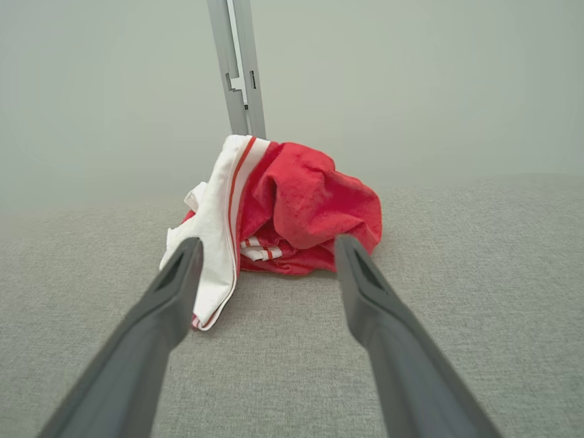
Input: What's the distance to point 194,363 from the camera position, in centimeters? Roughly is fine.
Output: about 23 cm
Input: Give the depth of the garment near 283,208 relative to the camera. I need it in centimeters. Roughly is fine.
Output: about 25 cm
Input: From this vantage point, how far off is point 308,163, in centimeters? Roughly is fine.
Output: about 25 cm
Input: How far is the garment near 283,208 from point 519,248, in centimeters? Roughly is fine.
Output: about 22 cm
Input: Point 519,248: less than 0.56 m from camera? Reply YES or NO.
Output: YES
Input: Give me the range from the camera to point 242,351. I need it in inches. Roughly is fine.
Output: about 9 in
